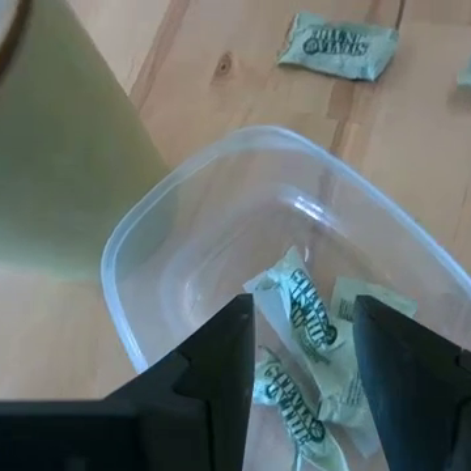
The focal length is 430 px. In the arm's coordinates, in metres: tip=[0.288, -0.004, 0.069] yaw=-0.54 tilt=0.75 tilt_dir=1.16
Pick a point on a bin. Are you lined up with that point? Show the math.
Bin: pixel (152, 249)
Where the gripper would land if lowered vertically: (311, 344)
Error right in the picture ≈ -0.069 m
Error up in the picture ≈ 0.044 m
Picture right, in the arm's axes = (cos(yaw), sin(yaw)) = (cos(-0.54), sin(-0.54)) = (0.858, -0.514)
Picture up, in the arm's axes = (-sin(yaw), cos(yaw)) = (0.514, 0.858)
Move = error right × picture right + error up × picture up = -0.069 × (0.858, -0.514) + 0.044 × (0.514, 0.858) = (-0.037, 0.073) m
New position = tip + move = (0.288, -0.004) + (-0.037, 0.073) = (0.251, 0.069) m
Distance to move = √((-0.037)² + 0.073²) = 0.082 m
Lined up (within 0.02 m)? 0.082 ≥ 0.02, so no
